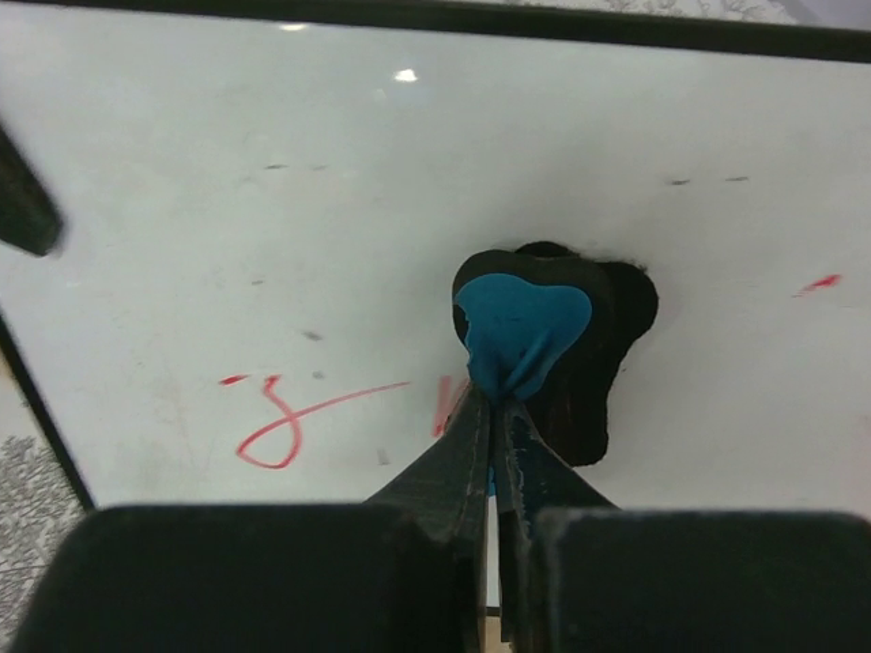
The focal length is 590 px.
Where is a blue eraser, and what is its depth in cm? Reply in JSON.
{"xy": [520, 327], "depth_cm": 12.5}
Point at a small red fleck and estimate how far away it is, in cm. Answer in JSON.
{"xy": [817, 285], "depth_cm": 14.2}
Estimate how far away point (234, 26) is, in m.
0.119
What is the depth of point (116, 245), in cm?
14.8
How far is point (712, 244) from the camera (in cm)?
13.9
